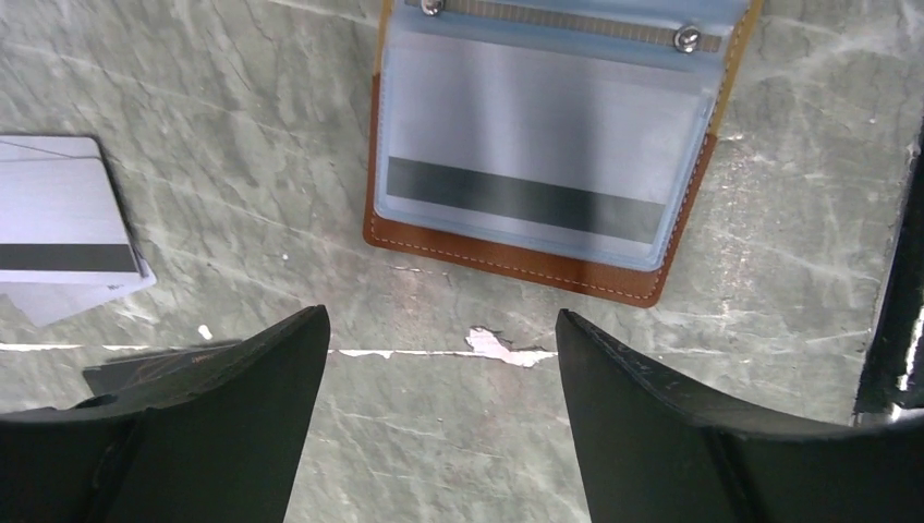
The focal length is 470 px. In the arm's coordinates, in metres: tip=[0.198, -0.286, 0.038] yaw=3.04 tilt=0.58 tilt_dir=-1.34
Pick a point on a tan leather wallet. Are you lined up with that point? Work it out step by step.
Tan leather wallet: pixel (630, 286)
Going straight down, the gripper lands at: (460, 286)
Offset right in the picture: about 0.058 m
Offset up in the picture: about 0.008 m
Picture right, in the arm's axes = (cos(yaw), sin(yaw)) = (cos(3.04), sin(3.04)) = (-0.995, 0.101)
Picture up, in the arm's axes = (-sin(yaw), cos(yaw)) = (-0.101, -0.995)
Move = offset right * picture right + offset up * picture up = 0.058 * (-0.995, 0.101) + 0.008 * (-0.101, -0.995) = (-0.059, -0.002) m
Goal = tip + move = (0.198, -0.286) + (-0.059, -0.002) = (0.139, -0.288) m
Distance to move = sqrt((-0.059)^2 + (-0.002)^2) = 0.059 m
Lined up (within 0.02 m)? 0.059 >= 0.02, so no
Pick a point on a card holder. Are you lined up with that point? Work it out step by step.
Card holder: pixel (547, 106)
Going straight down, the gripper lands at: (460, 286)
Offset right in the picture: about 0.028 m
Offset up in the picture: about 0.064 m
Picture right, in the arm's axes = (cos(yaw), sin(yaw)) = (cos(3.04), sin(3.04)) = (-0.995, 0.101)
Picture up, in the arm's axes = (-sin(yaw), cos(yaw)) = (-0.101, -0.995)
Move = offset right * picture right + offset up * picture up = 0.028 * (-0.995, 0.101) + 0.064 * (-0.101, -0.995) = (-0.034, -0.061) m
Goal = tip + move = (0.198, -0.286) + (-0.034, -0.061) = (0.164, -0.347) m
Distance to move = sqrt((-0.034)^2 + (-0.061)^2) = 0.070 m
Lined up (within 0.02 m)? 0.070 >= 0.02, so no
